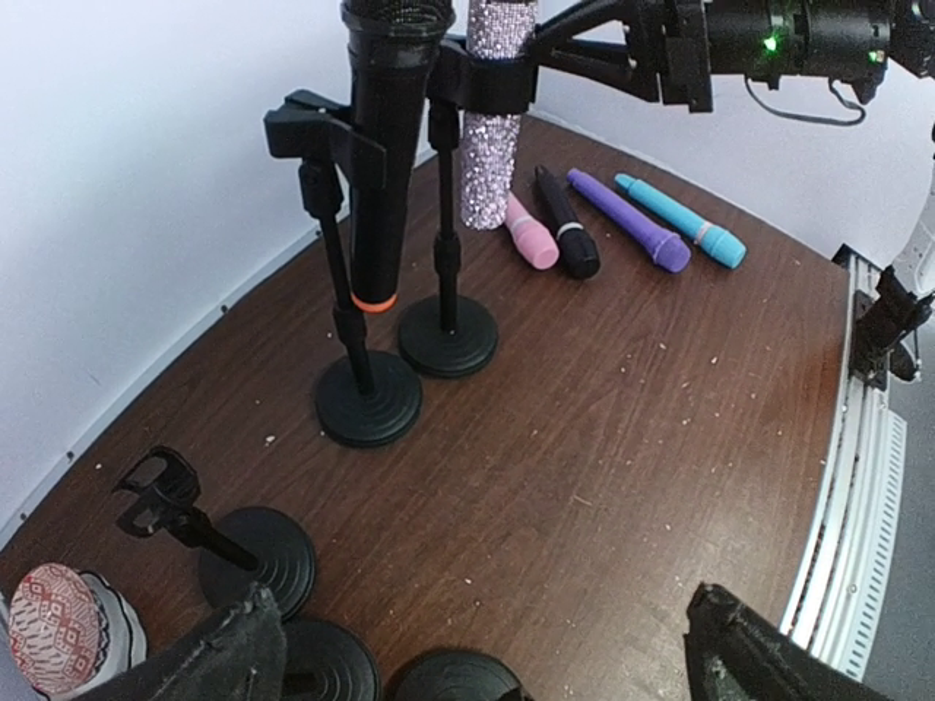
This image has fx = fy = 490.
(1) Would a stick that only spans the distance from the camera to the glitter mic located at 501,25 be long enough to touch the black mic located at 398,35 from the camera?
Solution: Yes.
(2) In a depth visualization where nearer surfaces are drawn brighter, which would appear brighter, the glitter mic located at 501,25 or the black mic located at 398,35?
Solution: The black mic.
